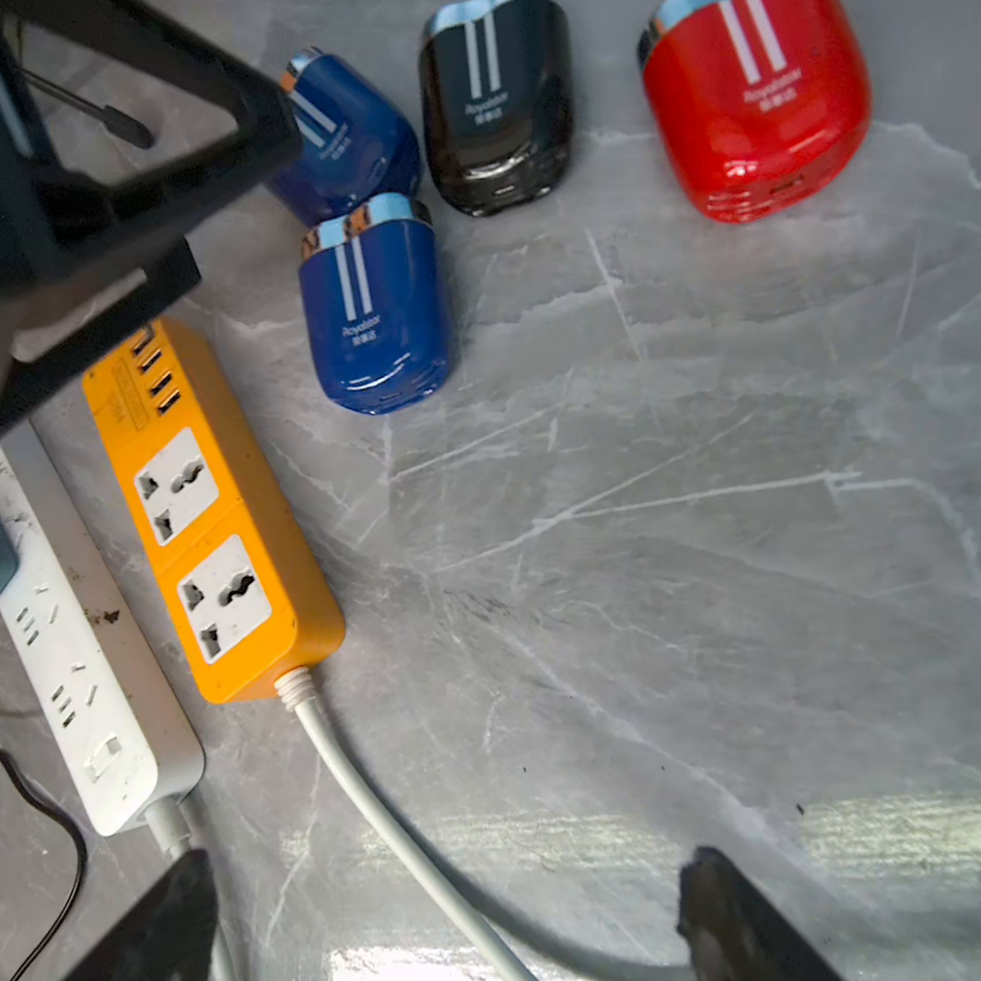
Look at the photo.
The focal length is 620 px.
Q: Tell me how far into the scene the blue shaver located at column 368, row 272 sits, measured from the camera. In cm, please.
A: 22.1 centimeters
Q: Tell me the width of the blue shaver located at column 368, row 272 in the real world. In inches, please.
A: 2.1 inches
